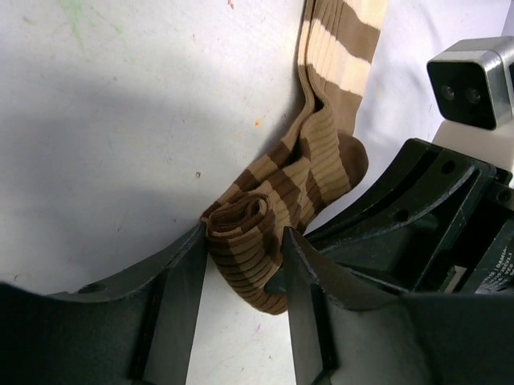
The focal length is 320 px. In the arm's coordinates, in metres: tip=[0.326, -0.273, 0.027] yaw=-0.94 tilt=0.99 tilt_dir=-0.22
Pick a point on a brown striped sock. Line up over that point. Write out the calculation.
Brown striped sock: pixel (316, 164)
Spot straight below the gripper: (243, 231)
Offset right in the image ≈ 0.062 m
Offset up in the image ≈ 0.024 m
Image right, in the arm's axes = (cos(yaw), sin(yaw)) = (cos(-0.94), sin(-0.94)) = (0.590, -0.808)
Image up, in the arm's axes = (-sin(yaw), cos(yaw)) = (0.808, 0.590)
Move = offset right · image right + offset up · image up = 0.062 · (0.590, -0.808) + 0.024 · (0.808, 0.590) = (0.056, -0.036) m
Goal = tip + move = (0.326, -0.273) + (0.056, -0.036) = (0.382, -0.309) m
Length of the move = √(0.056² + (-0.036)²) = 0.067 m
Lined up to begin with (within 0.02 m)? 0.067 ≥ 0.02, so no
